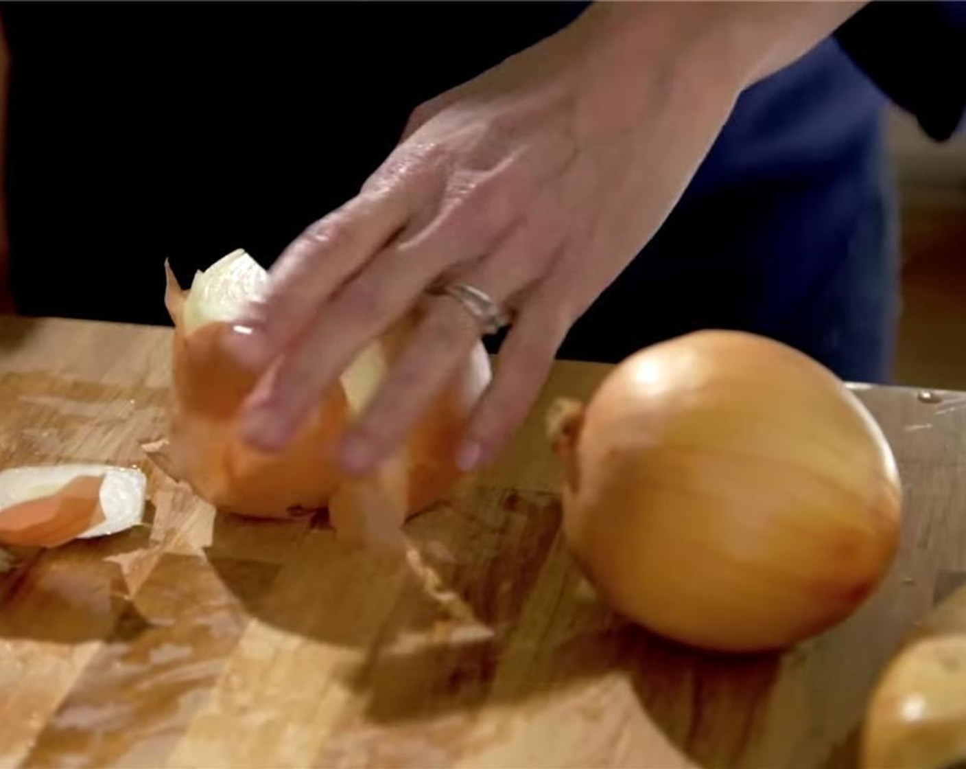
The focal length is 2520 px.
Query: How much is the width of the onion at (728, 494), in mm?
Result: Around 96 mm
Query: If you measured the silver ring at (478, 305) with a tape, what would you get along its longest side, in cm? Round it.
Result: Around 2 cm
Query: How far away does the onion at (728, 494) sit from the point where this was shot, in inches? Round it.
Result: Around 25 in
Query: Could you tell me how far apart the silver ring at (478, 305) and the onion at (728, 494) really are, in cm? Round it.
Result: Around 10 cm
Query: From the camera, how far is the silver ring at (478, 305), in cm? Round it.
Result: Around 71 cm
